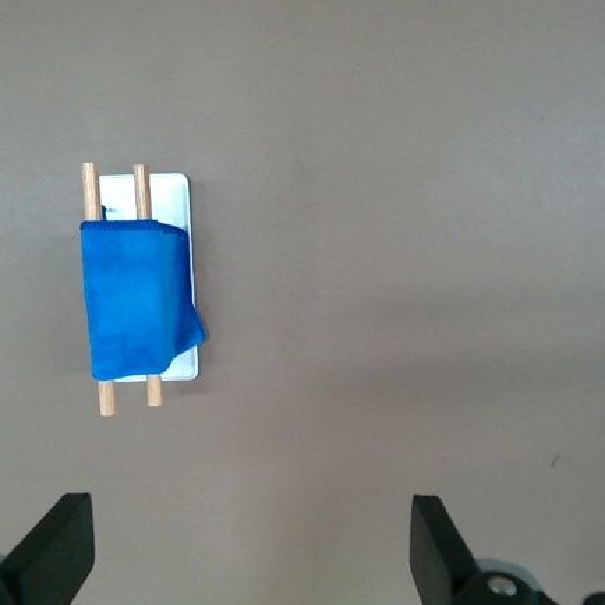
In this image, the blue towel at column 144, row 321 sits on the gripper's left.
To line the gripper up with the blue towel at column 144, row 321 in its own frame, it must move 1.3 inches up.
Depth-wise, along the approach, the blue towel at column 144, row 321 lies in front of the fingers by 14.0 inches.
